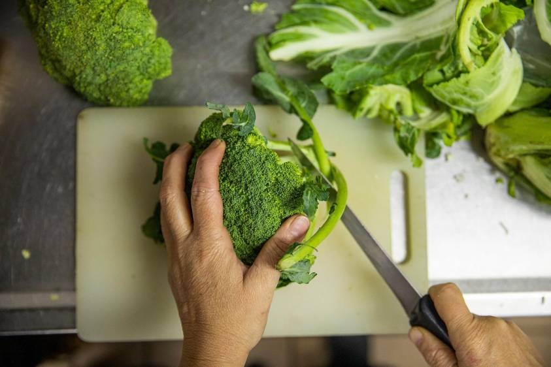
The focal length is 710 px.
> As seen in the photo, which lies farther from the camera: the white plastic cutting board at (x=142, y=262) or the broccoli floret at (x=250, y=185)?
the white plastic cutting board
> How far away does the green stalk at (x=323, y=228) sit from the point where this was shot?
65.0 cm
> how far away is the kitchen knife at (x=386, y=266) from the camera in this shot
70.5 cm
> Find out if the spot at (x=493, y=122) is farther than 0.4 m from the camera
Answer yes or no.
yes
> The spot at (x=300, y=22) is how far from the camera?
76.4 cm
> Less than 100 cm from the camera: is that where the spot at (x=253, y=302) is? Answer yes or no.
yes
